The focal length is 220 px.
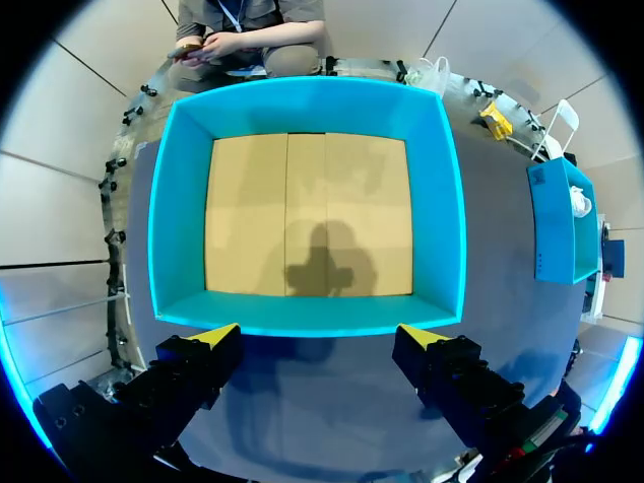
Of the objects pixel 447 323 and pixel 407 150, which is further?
pixel 407 150

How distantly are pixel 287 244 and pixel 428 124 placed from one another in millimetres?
284

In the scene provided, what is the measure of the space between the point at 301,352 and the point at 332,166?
1.052ft

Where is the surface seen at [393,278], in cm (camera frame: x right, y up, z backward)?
(11.7, -6.0, -33.6)

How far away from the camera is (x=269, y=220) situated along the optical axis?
1.105 feet

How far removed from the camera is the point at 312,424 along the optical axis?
332 millimetres

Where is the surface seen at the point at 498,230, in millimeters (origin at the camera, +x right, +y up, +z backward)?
(383, 26, -351)

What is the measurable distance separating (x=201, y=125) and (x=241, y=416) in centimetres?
58.2

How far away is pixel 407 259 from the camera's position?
33.7 cm

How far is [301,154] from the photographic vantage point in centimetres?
34.0

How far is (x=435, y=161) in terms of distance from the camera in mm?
251

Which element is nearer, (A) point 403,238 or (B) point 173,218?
(B) point 173,218

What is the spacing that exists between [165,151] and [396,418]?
2.123 ft

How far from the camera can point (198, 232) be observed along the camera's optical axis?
31.6 centimetres

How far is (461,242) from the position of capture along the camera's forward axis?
20.6 centimetres

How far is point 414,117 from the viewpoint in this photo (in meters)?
0.267

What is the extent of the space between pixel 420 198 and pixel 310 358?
1.069 feet

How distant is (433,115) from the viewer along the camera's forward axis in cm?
22.9

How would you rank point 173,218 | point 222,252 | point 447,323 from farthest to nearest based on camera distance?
point 222,252 → point 173,218 → point 447,323

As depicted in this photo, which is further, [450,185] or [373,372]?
[373,372]

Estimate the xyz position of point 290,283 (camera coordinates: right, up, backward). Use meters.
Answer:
(-0.051, -0.067, -0.334)

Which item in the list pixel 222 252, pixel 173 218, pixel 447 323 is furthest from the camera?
pixel 222 252

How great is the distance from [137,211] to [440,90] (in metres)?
1.730
